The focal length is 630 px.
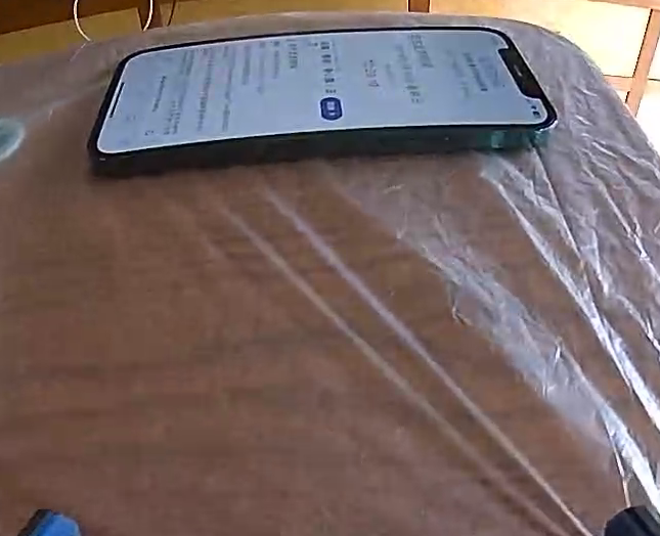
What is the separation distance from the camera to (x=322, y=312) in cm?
14.3

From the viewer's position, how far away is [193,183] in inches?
6.92

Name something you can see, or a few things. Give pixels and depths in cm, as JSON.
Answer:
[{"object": "lit phone", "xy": [323, 93], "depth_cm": 19.3}, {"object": "plastic sheet", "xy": [482, 294], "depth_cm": 14.6}]

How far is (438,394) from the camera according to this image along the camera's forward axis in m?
0.13

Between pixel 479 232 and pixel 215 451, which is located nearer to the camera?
pixel 215 451

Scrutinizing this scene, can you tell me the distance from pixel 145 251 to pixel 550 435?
0.353 feet

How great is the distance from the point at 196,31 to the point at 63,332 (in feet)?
0.47

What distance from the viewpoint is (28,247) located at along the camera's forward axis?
16.2 centimetres

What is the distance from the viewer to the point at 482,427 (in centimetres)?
12.3

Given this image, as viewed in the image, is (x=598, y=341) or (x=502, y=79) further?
(x=502, y=79)

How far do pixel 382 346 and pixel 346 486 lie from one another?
34 mm

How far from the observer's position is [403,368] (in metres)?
0.13

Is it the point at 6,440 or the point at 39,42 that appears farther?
the point at 39,42

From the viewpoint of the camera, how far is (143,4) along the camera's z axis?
38.17 inches

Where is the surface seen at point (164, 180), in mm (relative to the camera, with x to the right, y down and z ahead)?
(-48, -26, 177)

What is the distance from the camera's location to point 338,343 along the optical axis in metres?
0.14

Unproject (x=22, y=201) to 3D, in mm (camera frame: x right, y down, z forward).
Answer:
(-93, -23, 176)

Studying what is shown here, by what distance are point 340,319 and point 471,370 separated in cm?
3.2
